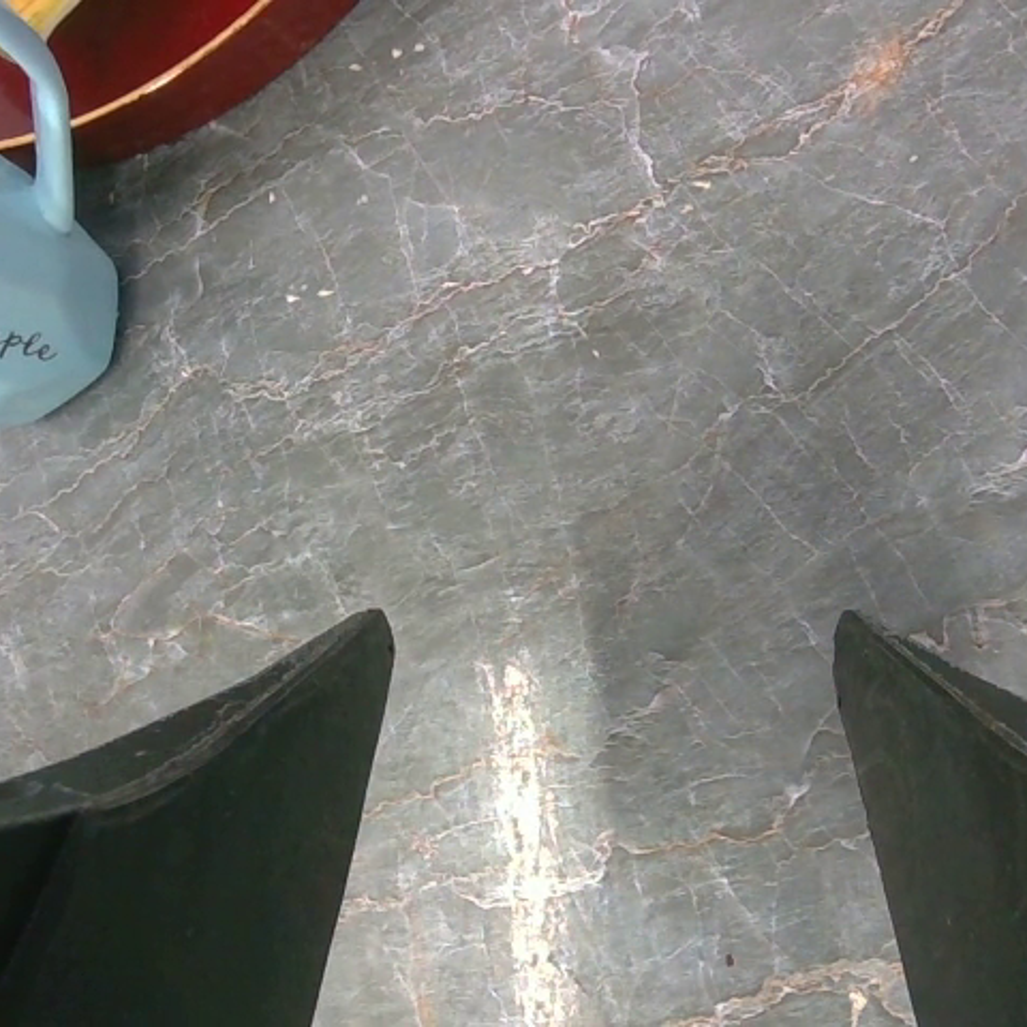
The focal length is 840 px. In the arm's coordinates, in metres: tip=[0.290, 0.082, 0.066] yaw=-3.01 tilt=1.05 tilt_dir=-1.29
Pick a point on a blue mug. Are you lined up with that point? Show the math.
Blue mug: at (31, 287)
Spot straight below the gripper: (670, 637)
Error right in the picture ~ -0.155 m
Error up in the picture ~ 0.088 m
Picture right, in the arm's axes = (cos(yaw), sin(yaw)) = (cos(-3.01), sin(-3.01)) = (-0.991, -0.131)
Picture up, in the arm's axes = (-sin(yaw), cos(yaw)) = (0.131, -0.991)
Move = error right * picture right + error up * picture up = -0.155 * (-0.991, -0.131) + 0.088 * (0.131, -0.991) = (0.165, -0.067) m
New position = tip + move = (0.290, 0.082) + (0.165, -0.067) = (0.455, 0.015) m
Distance to move = sqrt(0.165**2 + (-0.067)**2) = 0.178 m
Lined up (within 0.02 m)? 0.178 >= 0.02, so no
